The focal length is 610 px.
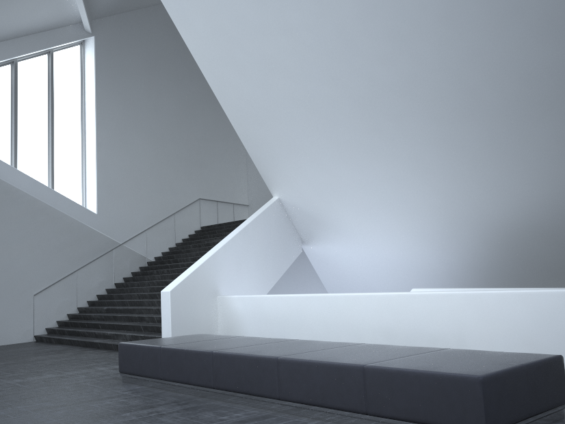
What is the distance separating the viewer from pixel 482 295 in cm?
880

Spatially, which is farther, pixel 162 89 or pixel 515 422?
pixel 162 89

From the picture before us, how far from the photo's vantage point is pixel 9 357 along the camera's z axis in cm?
1273

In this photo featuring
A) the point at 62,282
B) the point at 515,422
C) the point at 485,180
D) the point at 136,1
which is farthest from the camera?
the point at 136,1

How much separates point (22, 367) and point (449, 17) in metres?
9.33

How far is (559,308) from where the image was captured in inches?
315

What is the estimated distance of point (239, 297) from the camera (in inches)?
506

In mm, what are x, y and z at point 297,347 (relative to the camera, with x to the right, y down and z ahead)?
(182, 1613, 7266)

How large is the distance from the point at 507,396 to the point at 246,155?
22.3 meters

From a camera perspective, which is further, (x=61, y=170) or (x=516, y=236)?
(x=61, y=170)

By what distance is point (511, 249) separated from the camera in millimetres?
12559

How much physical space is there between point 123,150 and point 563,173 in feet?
46.8

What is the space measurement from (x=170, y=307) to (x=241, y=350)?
4.86 meters

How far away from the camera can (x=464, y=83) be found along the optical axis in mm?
9664

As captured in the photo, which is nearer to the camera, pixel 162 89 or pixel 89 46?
pixel 89 46

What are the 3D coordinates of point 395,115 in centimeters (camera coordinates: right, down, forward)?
(209, -178, 1129)

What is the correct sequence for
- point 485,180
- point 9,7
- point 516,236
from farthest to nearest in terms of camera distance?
point 9,7 → point 516,236 → point 485,180

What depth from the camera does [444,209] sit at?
42.0ft

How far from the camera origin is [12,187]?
16417mm

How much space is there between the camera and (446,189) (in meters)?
12.2

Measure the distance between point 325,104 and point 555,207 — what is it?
15.4ft

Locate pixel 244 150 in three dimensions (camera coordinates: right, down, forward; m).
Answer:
(-1.67, -2.71, 26.51)

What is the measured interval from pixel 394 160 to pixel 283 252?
567 cm
